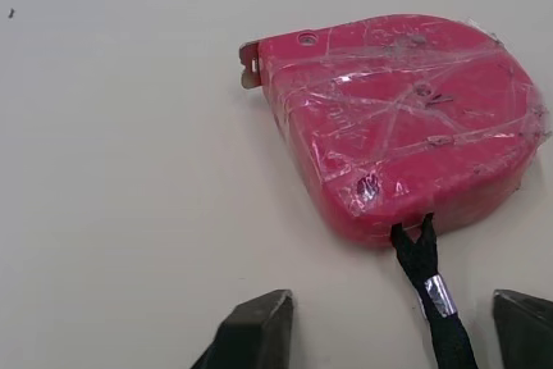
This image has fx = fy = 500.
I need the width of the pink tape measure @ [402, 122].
57mm.
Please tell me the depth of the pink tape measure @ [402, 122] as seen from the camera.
104mm.
